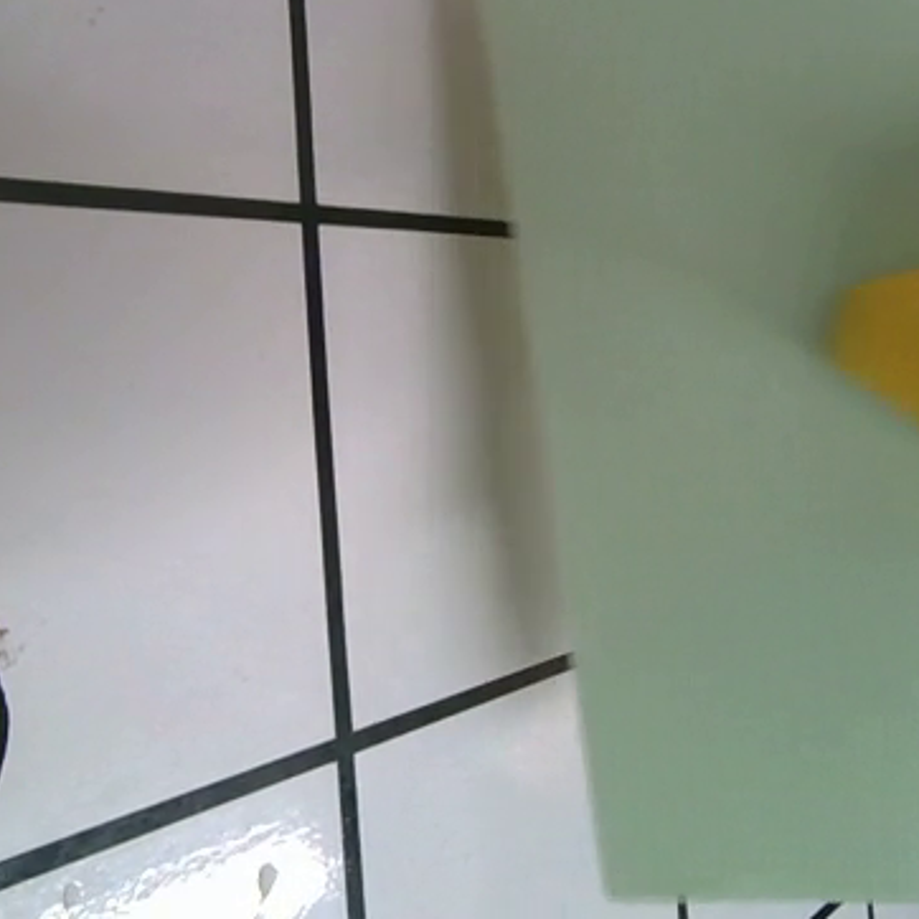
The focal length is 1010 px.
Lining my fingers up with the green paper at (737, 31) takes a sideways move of 0.05 m right.
